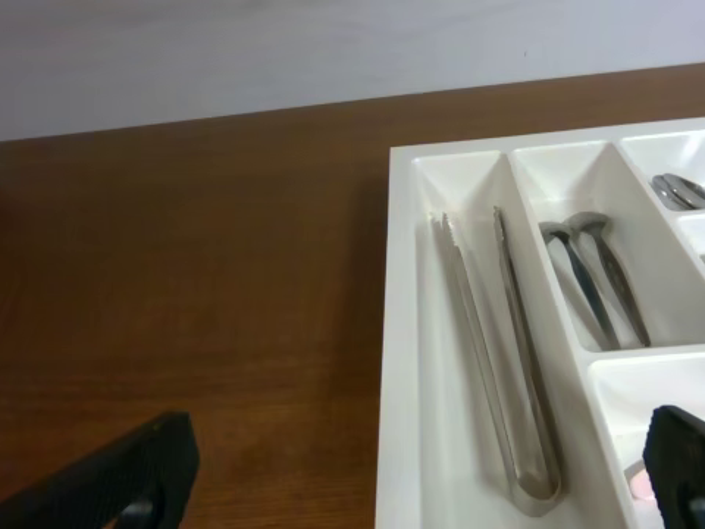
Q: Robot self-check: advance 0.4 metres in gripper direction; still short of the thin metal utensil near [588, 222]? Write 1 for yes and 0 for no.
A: 0
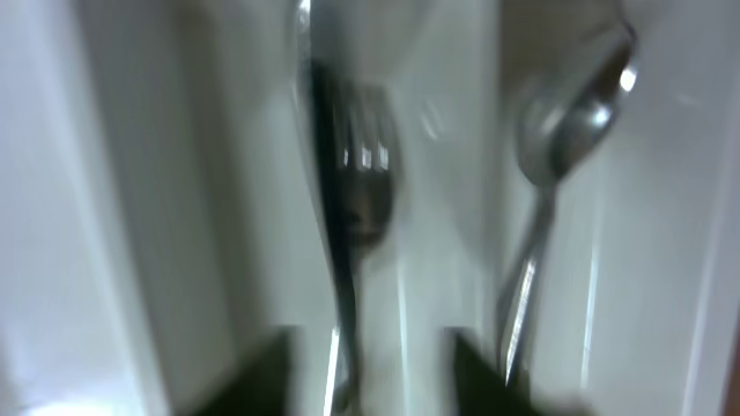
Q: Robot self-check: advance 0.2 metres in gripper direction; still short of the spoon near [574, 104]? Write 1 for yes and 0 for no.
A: 0
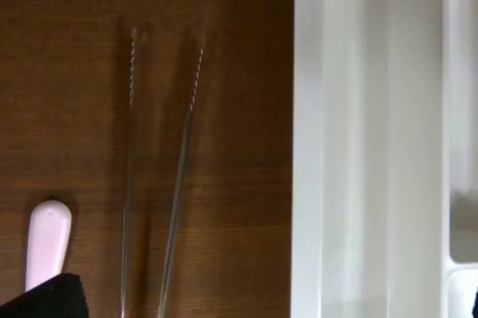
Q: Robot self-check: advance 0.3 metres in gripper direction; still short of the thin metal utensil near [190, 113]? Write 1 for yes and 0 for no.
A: 0
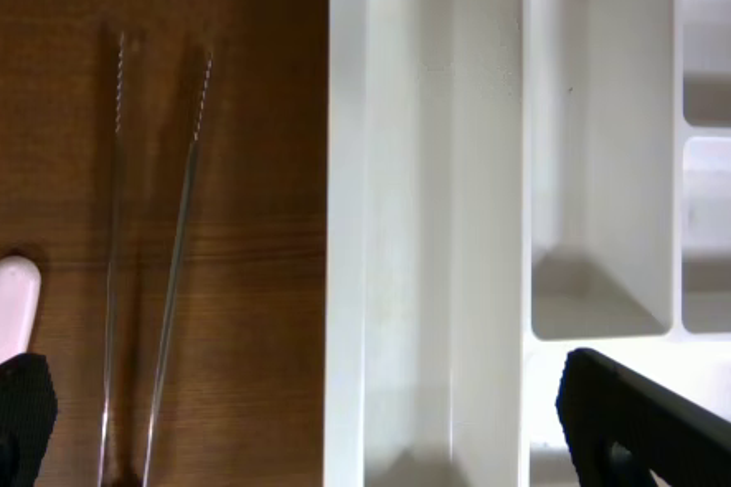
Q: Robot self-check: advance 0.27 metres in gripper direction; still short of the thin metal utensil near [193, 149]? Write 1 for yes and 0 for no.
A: 0
